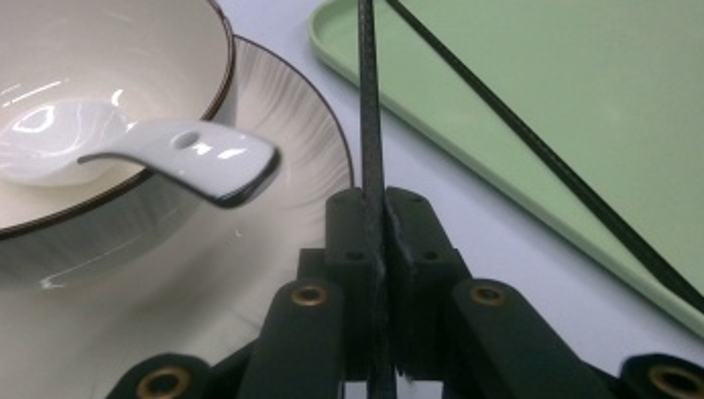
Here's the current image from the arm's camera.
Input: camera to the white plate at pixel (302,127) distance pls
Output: Approximately 182 mm
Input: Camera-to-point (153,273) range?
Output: Approximately 155 mm
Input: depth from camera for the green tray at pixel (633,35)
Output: Approximately 293 mm
